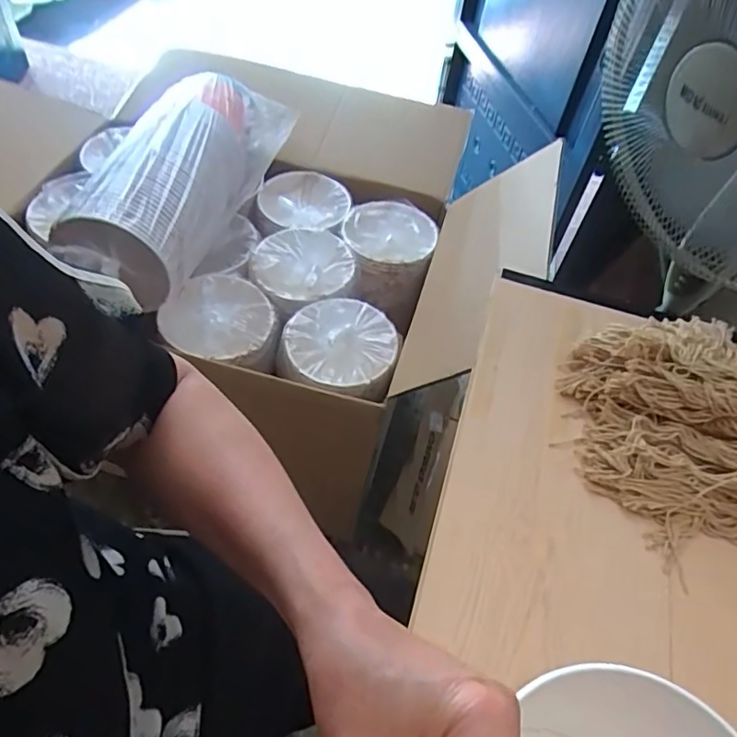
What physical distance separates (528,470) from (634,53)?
44.11 inches

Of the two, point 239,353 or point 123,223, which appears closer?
point 123,223

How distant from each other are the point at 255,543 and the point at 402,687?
0.11 metres

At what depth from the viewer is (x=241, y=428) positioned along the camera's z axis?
1.251ft

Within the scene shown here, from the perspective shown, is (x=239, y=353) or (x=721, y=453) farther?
(x=239, y=353)

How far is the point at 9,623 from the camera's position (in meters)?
0.26

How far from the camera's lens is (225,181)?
87.2 cm

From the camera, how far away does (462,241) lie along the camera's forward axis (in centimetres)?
102.9

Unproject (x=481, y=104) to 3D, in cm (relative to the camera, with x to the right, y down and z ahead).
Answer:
(30.4, -71.0, 156.3)

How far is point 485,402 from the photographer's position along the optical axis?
0.59 meters

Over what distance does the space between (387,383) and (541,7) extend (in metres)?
1.64

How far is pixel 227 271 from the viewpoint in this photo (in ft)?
2.99

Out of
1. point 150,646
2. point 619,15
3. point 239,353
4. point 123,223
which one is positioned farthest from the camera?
point 619,15

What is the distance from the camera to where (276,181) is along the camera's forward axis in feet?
3.52

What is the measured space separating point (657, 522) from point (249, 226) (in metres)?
0.76

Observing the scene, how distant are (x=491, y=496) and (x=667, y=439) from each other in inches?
6.93

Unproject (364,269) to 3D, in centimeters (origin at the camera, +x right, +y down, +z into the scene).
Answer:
(-0.7, -16.8, 98.7)

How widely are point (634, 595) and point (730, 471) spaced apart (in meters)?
0.15

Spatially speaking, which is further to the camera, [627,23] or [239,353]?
[627,23]

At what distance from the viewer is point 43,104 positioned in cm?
117.0

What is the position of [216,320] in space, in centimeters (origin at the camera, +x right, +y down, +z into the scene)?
(-22.0, -7.0, 83.8)

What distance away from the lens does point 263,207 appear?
1.02m

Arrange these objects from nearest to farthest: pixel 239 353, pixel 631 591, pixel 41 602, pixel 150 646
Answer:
1. pixel 41 602
2. pixel 150 646
3. pixel 631 591
4. pixel 239 353
